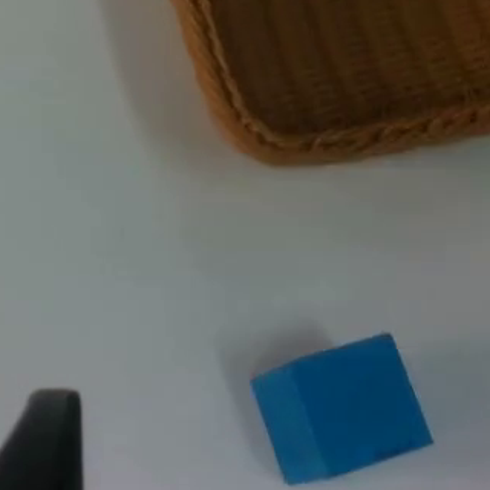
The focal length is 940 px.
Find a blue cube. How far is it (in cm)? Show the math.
Location: (339, 408)
Endpoints: (270, 433), (411, 386)
Size in pixels = sqrt((411 - 270)^2 + (433 - 386)^2) = 149 px
Actual size ≈ 6.4 cm
Depth = focal length * actual size / size in pixels = 940 * 6.4 / 149 = 40.4 cm
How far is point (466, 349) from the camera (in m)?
0.460
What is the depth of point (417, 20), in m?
0.513
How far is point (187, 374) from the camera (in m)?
0.429
